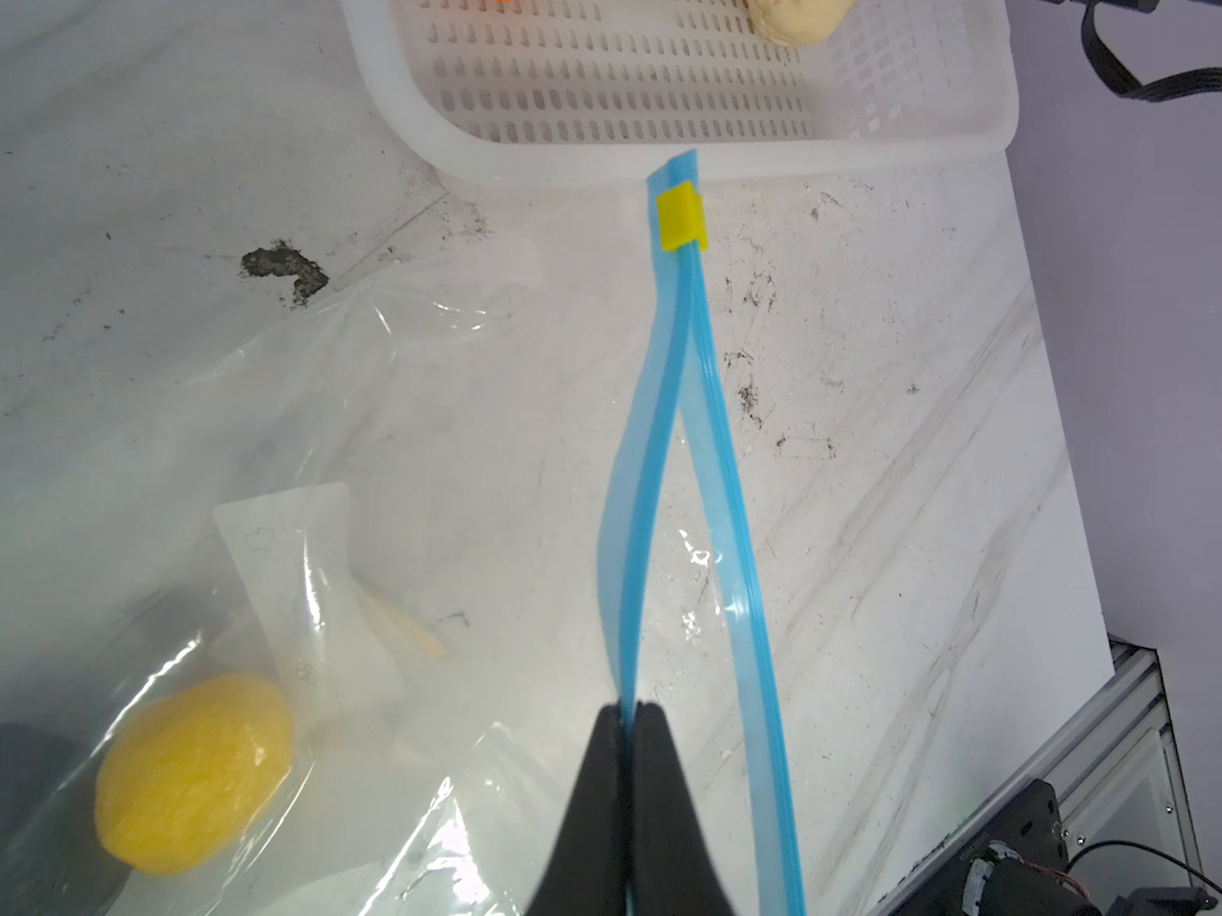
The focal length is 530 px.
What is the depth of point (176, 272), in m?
0.22
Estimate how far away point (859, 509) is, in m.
0.38
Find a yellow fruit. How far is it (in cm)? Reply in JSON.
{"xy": [190, 775], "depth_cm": 18.3}
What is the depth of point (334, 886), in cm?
22.6
